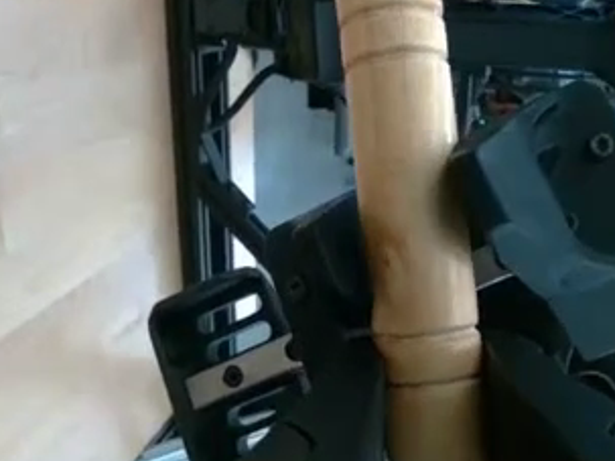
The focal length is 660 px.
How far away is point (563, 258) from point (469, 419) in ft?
0.131

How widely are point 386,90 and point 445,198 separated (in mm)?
18

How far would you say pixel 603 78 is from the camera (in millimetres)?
461

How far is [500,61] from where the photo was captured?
0.481 m

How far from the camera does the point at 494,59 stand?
1.584 feet

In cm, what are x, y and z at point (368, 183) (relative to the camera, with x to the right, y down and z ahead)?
(0.9, -0.7, 10.0)

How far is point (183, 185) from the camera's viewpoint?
0.577 metres

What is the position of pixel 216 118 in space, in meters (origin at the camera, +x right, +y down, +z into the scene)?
(-0.078, -0.097, 0.584)

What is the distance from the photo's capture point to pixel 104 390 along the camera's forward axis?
0.504 meters

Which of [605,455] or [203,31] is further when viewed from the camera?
[203,31]

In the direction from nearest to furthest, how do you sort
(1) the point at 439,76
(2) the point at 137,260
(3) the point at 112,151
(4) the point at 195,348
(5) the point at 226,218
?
(1) the point at 439,76, (4) the point at 195,348, (3) the point at 112,151, (2) the point at 137,260, (5) the point at 226,218

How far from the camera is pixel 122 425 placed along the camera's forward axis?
535 millimetres

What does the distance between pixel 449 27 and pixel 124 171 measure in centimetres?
26.4

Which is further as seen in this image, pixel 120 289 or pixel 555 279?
pixel 120 289

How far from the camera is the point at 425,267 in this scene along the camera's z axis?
0.096m

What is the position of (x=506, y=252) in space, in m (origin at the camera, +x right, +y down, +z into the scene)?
(0.030, 0.003, 0.098)

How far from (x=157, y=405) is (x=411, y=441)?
20.75 inches

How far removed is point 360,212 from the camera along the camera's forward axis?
10.2cm

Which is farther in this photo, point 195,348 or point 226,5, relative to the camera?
point 226,5

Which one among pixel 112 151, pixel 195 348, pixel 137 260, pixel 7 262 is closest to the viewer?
pixel 195 348

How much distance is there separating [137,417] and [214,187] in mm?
202

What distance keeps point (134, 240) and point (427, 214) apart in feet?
1.480

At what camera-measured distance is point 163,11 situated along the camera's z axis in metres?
0.524
